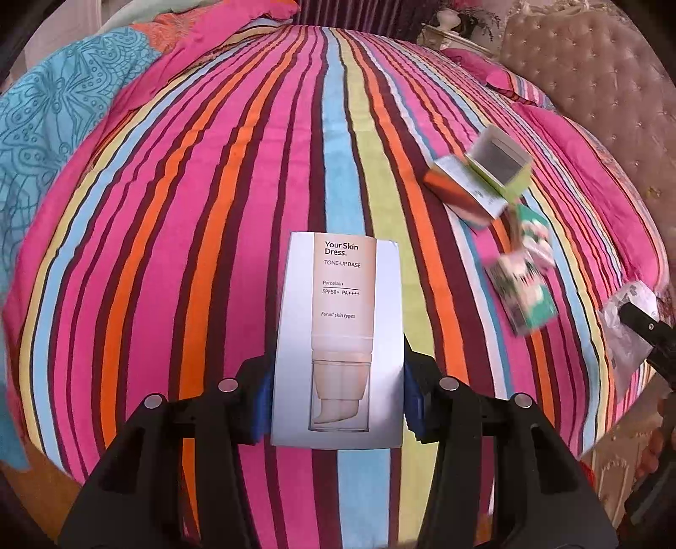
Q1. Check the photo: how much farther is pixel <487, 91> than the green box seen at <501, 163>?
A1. I'd say 401 millimetres.

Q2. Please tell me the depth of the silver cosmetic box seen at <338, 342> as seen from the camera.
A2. The depth is 91 millimetres.

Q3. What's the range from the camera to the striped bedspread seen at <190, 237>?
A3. 174 millimetres.

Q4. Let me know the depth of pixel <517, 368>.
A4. Close to 163 millimetres.

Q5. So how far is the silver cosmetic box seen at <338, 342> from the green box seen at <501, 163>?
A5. Somewhere around 232 millimetres.

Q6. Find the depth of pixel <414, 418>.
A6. Approximately 72 millimetres.

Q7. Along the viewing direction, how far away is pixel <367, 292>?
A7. Its depth is about 100 millimetres.

